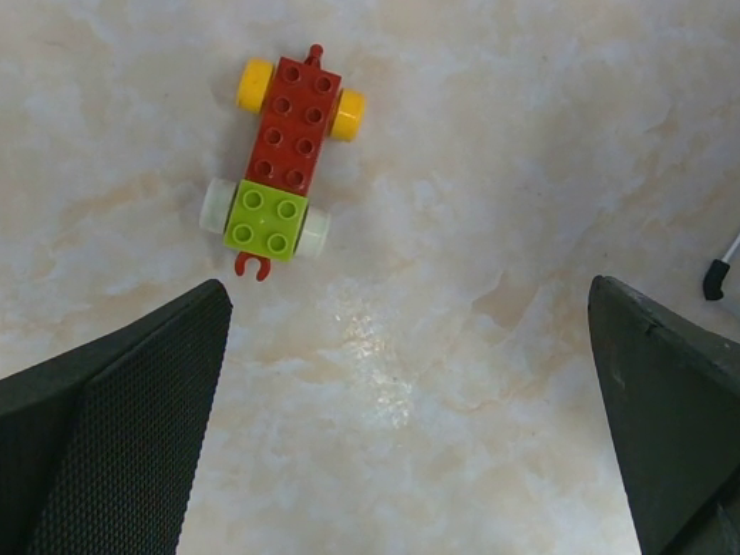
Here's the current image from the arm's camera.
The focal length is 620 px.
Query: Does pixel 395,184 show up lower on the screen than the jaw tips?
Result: No.
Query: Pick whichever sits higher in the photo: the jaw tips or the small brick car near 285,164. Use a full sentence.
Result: The small brick car near 285,164 is higher in the photo.
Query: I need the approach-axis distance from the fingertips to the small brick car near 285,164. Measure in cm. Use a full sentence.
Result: Projected onto the approach axis, the distance from the fingertips to the small brick car near 285,164 comes to 13.1 centimeters.
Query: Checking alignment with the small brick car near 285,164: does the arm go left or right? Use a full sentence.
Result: The lateral correction needed for the small brick car near 285,164 is to the left.
